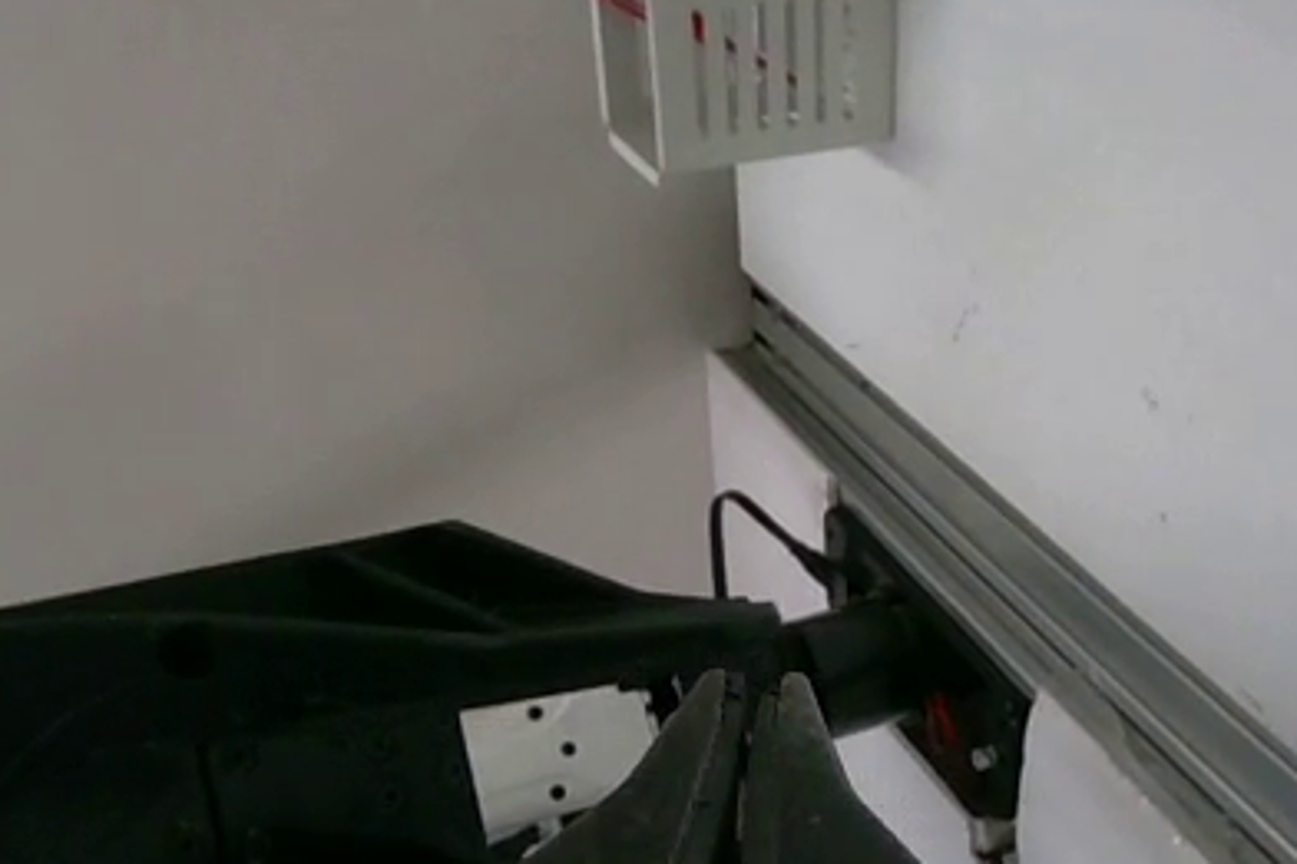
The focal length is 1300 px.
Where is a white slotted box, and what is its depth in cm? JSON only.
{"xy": [736, 57], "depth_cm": 51.3}
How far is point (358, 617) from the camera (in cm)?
21.4
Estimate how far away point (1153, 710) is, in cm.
47.6
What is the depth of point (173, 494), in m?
0.757
